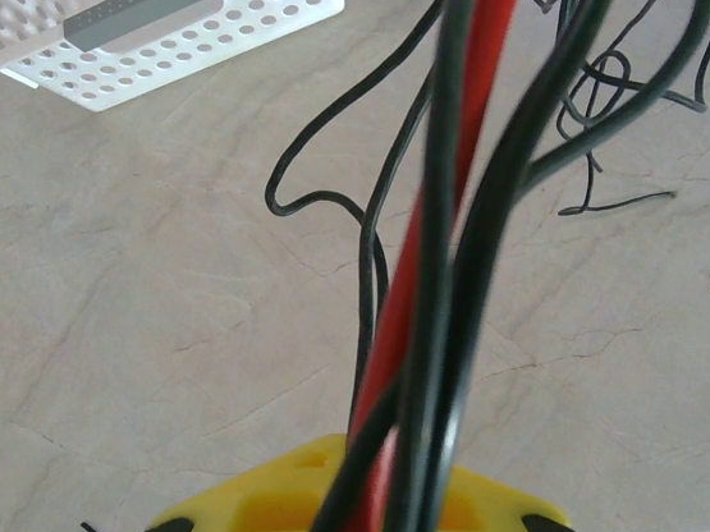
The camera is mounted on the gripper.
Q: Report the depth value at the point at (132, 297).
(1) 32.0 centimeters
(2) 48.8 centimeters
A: 1
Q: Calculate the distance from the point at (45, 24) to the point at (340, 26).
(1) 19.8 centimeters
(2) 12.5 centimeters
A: 1
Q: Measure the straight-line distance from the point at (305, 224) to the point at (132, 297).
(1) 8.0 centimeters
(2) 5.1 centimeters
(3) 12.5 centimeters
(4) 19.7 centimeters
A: 3
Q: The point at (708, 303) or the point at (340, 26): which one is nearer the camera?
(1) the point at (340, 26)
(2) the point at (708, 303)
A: 2
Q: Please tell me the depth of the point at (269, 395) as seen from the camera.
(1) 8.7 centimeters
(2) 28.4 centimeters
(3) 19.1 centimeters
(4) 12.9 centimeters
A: 2
